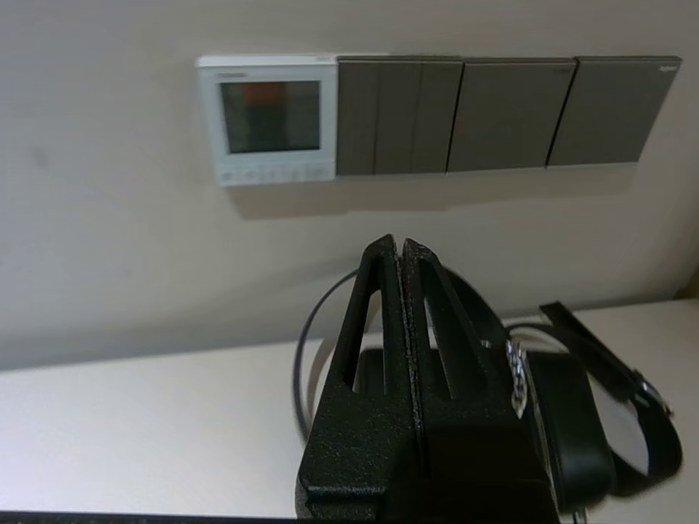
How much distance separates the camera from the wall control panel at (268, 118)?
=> ~12.6 inches
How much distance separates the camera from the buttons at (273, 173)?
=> ~13.7 inches
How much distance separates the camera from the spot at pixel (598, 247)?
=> ~18.8 inches
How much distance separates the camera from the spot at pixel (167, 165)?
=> ~13.7 inches
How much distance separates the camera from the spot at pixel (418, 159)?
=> ~14.1 inches
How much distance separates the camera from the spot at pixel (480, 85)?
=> ~13.0 inches
